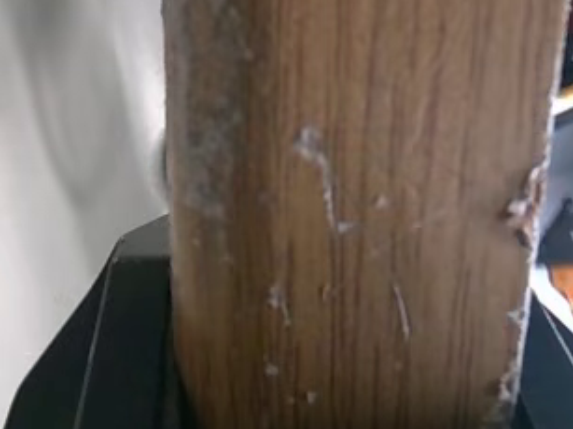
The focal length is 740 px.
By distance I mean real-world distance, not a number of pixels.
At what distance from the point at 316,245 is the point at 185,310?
0.013m

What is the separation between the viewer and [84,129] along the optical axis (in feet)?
0.825

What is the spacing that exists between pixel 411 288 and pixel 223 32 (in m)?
0.025

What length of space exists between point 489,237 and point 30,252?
0.173m

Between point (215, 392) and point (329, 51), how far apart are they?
0.030m

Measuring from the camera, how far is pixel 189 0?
56mm

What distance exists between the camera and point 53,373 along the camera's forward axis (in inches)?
2.60

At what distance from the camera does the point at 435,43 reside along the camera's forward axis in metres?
0.055

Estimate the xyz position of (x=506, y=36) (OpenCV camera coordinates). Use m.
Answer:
(0.016, -0.013, 0.056)

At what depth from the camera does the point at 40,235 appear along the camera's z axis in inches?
8.36

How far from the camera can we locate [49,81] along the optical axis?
0.751ft

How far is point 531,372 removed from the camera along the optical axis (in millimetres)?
69

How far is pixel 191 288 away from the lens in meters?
0.061

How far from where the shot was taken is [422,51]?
0.182 ft

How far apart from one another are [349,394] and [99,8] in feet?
0.806

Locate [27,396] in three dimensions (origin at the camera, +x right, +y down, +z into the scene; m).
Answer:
(-0.023, 0.016, 0.064)

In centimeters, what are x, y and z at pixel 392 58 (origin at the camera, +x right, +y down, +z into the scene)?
(0.8, -1.2, 5.5)
